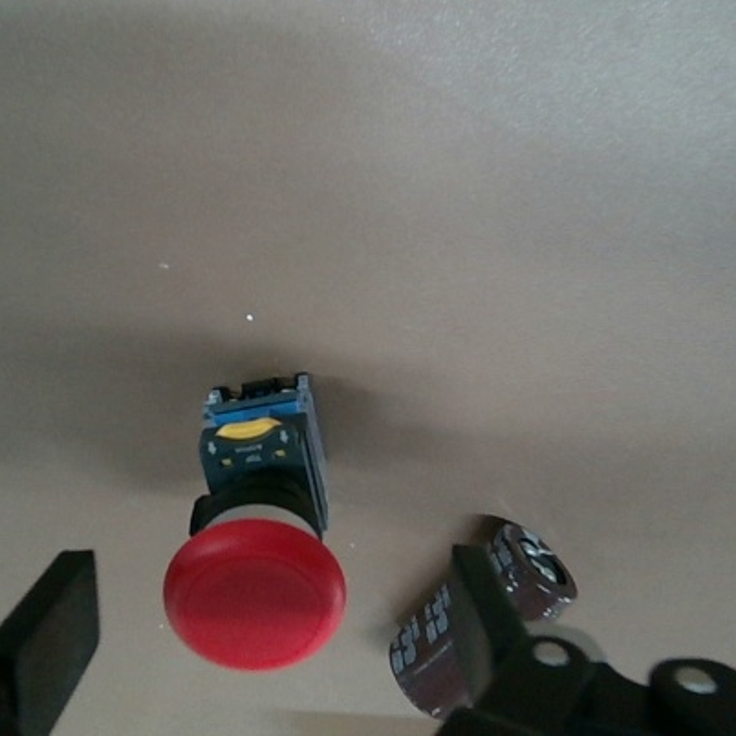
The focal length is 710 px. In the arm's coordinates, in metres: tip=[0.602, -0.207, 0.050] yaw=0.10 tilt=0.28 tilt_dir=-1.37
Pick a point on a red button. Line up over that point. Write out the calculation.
Red button: pixel (253, 592)
Where the gripper would land: (276, 572)
Offset right in the picture: about -0.003 m
Offset up in the picture: about 0.010 m, after correcting for the viewing angle (in raw pixels, the point is below the landing spot)
Picture right, in the arm's axes = (cos(yaw), sin(yaw)) = (cos(0.10), sin(0.10)) = (0.995, 0.100)
Picture up, in the arm's axes = (-sin(yaw), cos(yaw)) = (-0.100, 0.995)
Move = offset right * picture right + offset up * picture up = -0.003 * (0.995, 0.100) + 0.010 * (-0.100, 0.995) = (-0.004, 0.010) m
Target = tip + move = (0.602, -0.207) + (-0.004, 0.010) = (0.598, -0.197) m
Length of the move = sqrt((-0.004)^2 + 0.010^2) = 0.011 m
Lined up to begin with (within 0.02 m)? 0.011 < 0.02, so yes
